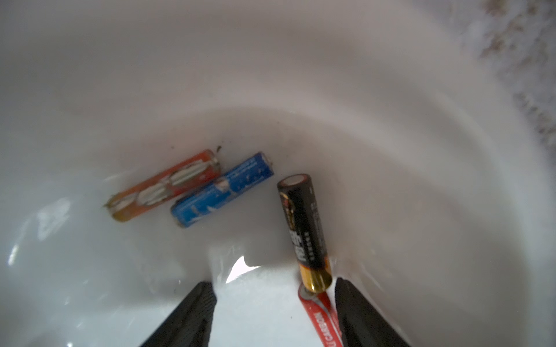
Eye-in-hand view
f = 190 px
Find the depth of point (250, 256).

roughly 9.5 centimetres

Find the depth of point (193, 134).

roughly 7.9 centimetres

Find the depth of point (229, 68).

roughly 7.4 centimetres

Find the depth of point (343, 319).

roughly 8.6 centimetres

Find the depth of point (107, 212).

roughly 8.1 centimetres

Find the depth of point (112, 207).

roughly 7.5 centimetres

